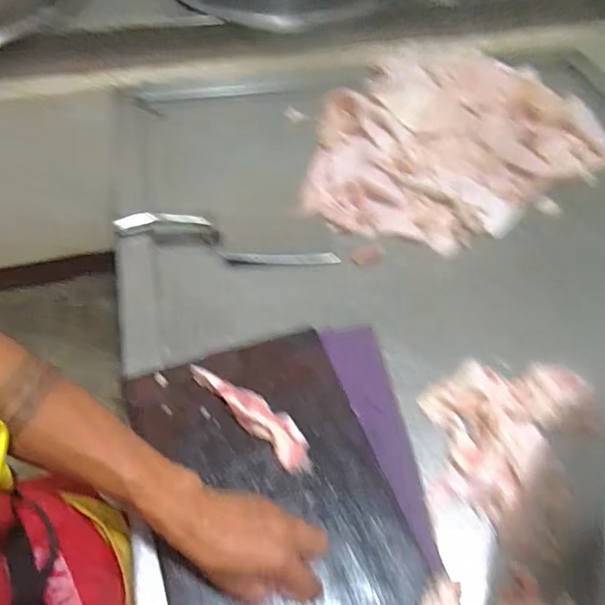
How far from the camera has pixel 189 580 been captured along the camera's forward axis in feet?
1.565

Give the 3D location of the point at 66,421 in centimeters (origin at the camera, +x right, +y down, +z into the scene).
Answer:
(-18.6, 9.3, 38.7)

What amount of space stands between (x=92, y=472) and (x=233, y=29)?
4.383 feet

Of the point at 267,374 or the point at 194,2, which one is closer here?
the point at 267,374

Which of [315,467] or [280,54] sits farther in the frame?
[280,54]

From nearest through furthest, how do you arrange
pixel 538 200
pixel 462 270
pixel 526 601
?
pixel 526 601 < pixel 462 270 < pixel 538 200

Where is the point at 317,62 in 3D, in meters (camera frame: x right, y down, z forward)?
(0.039, -0.629, 1.291)

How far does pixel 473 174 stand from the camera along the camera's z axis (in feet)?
2.714

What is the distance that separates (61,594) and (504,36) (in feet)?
5.514

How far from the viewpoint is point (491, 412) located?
589 millimetres

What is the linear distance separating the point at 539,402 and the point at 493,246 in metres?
0.273

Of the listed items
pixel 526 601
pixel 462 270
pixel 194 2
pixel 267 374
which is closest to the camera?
pixel 526 601

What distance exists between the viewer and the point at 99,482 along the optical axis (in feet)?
1.323

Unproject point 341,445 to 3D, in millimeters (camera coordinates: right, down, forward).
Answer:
(45, 166, 569)

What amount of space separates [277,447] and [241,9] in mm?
1201

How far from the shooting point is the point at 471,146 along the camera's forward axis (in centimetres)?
84.0

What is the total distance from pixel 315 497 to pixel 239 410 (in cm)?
12.7

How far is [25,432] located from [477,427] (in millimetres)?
480

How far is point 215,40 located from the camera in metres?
1.488

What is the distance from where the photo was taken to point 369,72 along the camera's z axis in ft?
3.515

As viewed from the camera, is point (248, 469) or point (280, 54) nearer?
point (248, 469)

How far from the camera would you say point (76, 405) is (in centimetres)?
39.6

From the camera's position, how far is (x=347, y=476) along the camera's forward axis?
551mm
